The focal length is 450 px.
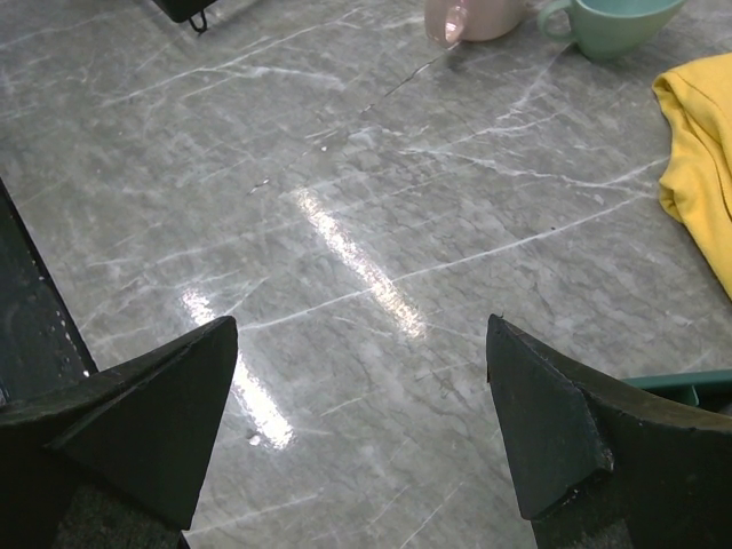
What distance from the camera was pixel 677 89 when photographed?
350 mm

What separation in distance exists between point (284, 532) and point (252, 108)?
35.8 centimetres

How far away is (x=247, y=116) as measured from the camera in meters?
0.42

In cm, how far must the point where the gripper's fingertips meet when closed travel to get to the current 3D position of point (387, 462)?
18.6

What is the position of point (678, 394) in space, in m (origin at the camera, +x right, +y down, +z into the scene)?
(0.154, 0.062, 0.225)

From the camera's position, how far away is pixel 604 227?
0.34 meters

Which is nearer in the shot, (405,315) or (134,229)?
(405,315)

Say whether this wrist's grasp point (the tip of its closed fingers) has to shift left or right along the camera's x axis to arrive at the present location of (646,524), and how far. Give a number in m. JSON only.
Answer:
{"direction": "right", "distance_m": 0.044}

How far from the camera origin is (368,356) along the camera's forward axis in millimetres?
327

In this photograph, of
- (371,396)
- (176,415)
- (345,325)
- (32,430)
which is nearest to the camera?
(32,430)

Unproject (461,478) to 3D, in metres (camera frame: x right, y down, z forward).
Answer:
(0.056, 0.134, 0.290)

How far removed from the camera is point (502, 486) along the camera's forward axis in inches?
11.25

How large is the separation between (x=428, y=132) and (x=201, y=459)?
336 millimetres

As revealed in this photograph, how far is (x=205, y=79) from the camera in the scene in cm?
44.8

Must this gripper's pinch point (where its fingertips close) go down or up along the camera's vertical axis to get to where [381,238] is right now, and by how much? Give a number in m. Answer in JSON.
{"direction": "up", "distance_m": 0.045}

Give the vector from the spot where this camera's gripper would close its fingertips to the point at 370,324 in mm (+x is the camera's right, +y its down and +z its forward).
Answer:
(2, 20, 186)

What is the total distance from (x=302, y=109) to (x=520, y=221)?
224mm

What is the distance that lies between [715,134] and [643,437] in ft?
1.19

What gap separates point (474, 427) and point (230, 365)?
0.21m

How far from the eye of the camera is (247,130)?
41.7 cm

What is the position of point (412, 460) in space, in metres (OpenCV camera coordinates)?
(0.025, 0.125, 0.298)

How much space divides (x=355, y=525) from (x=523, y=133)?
327mm

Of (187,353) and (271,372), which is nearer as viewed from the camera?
(187,353)

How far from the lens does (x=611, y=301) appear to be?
320mm

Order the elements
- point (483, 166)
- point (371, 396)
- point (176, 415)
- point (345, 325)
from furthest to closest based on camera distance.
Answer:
point (483, 166), point (345, 325), point (371, 396), point (176, 415)

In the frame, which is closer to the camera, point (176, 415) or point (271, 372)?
point (176, 415)

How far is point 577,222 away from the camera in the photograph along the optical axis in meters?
0.34
